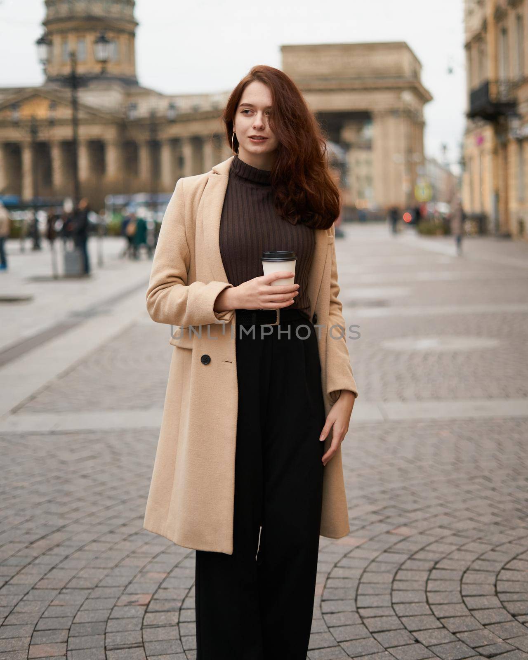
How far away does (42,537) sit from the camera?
4.70 m

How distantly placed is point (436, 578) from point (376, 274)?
59.1 ft

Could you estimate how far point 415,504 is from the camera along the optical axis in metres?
5.06

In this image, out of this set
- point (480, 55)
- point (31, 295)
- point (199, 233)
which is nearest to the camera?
point (199, 233)

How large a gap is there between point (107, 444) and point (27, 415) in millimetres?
1244

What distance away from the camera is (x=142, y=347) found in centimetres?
1103

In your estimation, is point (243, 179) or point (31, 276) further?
point (31, 276)

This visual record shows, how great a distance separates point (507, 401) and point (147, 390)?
3.07 meters

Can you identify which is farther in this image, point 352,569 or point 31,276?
point 31,276

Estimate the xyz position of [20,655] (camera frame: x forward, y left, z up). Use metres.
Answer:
(3.43, 0.89, -1.18)

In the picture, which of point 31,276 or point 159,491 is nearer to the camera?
point 159,491

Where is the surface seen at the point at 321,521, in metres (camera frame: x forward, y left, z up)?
(3.00, -0.18, -0.61)

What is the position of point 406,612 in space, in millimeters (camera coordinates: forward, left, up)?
(3736, -562, -1117)

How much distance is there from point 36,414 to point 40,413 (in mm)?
65

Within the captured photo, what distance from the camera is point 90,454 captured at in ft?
20.6

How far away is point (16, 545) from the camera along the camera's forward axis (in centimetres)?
459

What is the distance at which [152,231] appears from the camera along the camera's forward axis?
39.9m

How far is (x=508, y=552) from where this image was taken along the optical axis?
432 cm

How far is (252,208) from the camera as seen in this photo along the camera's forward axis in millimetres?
2812

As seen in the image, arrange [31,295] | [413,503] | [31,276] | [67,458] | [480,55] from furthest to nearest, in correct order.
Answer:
[480,55], [31,276], [31,295], [67,458], [413,503]

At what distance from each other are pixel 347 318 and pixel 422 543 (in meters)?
8.83

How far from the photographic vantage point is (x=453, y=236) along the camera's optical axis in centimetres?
4472

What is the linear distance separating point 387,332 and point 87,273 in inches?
498
